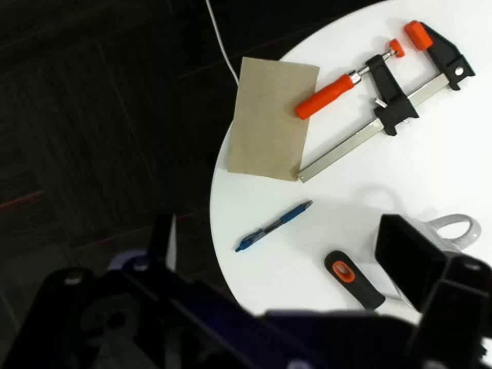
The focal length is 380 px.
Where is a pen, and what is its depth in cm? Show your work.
Location: (248, 241)
Endpoints: (235, 249), (311, 200)
Span in pixels = sqrt((311 - 235)^2 + (249 - 200)^2) = 90 px
Physical span: about 14.1 cm
Distance = focal length * physical span / span in pixels = 380 * 14.1 / 90 = 59.5 cm
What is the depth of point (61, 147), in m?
1.364
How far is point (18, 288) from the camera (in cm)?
161.0
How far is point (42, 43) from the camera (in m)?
1.246
